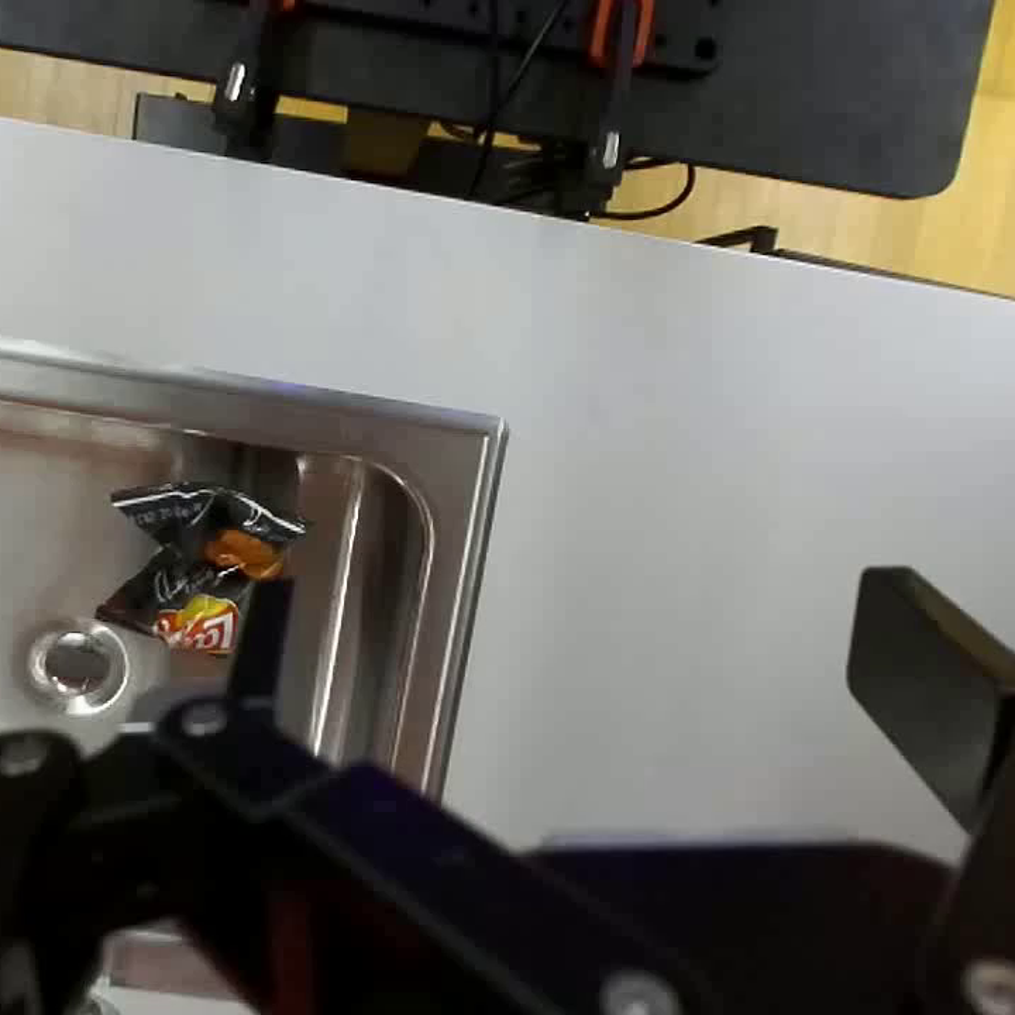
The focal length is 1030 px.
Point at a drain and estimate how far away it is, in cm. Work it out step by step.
Location: (75, 653)
Edge pixels: (30, 684), (126, 655)
Size in the image = sqrt((126 - 30)^2 + (684 - 655)^2) = 100 px
Physical size ≈ 6.6 cm
Depth = focal length * physical size / size in the image = 1030 * 6.6 / 100 = 68.0 cm
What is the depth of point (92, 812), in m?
0.110
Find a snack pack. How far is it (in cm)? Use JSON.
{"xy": [213, 526], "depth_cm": 63.5}
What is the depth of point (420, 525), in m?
0.576
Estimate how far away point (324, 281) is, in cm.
55.5
